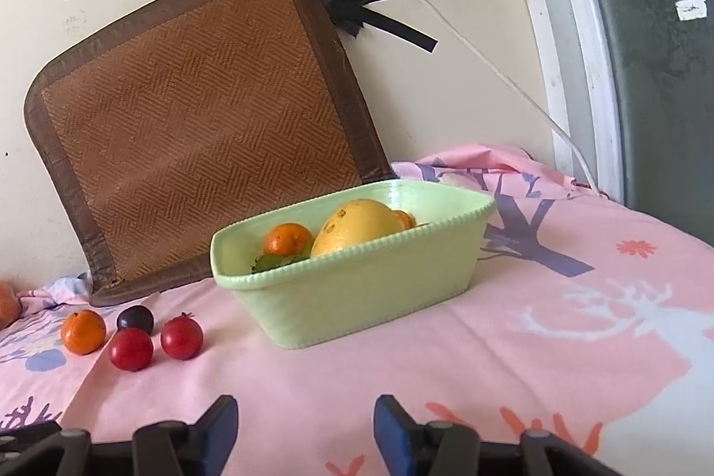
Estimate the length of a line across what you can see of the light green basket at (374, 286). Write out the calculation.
Actual size ≈ 14.9 cm
Opposite edges: (234, 296), (489, 217)
Apparent size = √((489 − 234)² + (296 − 217)²) = 267 px
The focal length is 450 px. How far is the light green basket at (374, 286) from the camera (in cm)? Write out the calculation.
Distance from the camera = focal length × actual size ÷ apparent size = 450 × 14.9 ÷ 267 = 25.1 cm
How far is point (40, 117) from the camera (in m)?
0.461
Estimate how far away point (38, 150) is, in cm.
48.1
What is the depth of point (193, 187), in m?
0.506
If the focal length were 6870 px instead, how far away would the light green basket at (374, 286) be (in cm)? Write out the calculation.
Distance from the camera = focal length × actual size ÷ apparent size = 6870 × 14.9 ÷ 267 = 383.4 cm
